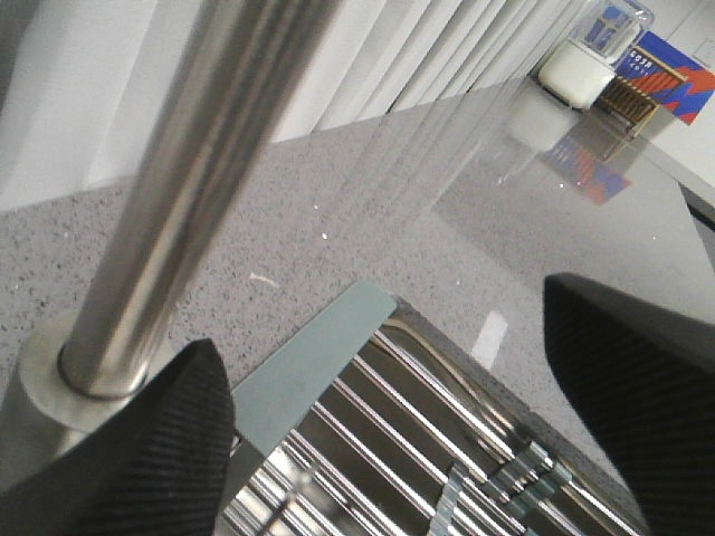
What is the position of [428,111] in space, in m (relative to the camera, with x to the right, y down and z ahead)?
(0.120, -0.196, 0.812)

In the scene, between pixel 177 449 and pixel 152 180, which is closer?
pixel 177 449

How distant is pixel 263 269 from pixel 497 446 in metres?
0.208

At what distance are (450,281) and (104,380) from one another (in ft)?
1.267

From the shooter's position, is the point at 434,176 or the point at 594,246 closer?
the point at 434,176

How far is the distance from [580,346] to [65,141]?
0.289m

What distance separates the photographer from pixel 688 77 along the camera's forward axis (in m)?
1.515

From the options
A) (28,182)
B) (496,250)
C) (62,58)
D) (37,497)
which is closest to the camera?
(37,497)

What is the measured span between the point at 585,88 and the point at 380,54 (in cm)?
101.8

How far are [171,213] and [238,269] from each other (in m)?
0.245

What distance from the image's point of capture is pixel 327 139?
1.890 feet

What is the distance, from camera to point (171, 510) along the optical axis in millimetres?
85

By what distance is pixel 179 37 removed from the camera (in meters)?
0.312

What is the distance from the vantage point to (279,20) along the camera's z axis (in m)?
0.100

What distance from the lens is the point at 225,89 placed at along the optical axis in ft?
0.357

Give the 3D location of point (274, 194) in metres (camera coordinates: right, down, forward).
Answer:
(-0.061, -0.041, 0.459)

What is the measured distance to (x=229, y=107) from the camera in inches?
4.36

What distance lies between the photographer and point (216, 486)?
0.339 feet

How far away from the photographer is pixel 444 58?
74.3cm

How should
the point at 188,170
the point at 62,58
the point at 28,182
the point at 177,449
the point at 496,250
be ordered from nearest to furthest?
the point at 177,449 < the point at 188,170 < the point at 62,58 < the point at 28,182 < the point at 496,250

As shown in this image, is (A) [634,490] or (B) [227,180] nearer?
(A) [634,490]

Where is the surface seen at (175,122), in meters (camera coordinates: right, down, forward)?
(-0.036, -0.025, 0.114)

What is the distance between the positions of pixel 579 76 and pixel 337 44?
1095 mm
